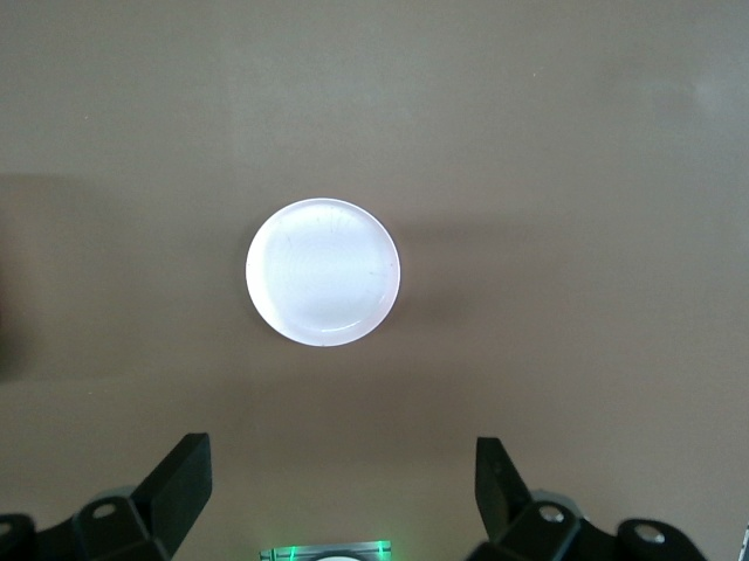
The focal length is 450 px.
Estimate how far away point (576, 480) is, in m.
0.676
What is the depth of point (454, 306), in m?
0.590
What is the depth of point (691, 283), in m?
0.602
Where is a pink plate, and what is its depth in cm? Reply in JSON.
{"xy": [324, 272], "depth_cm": 56.5}
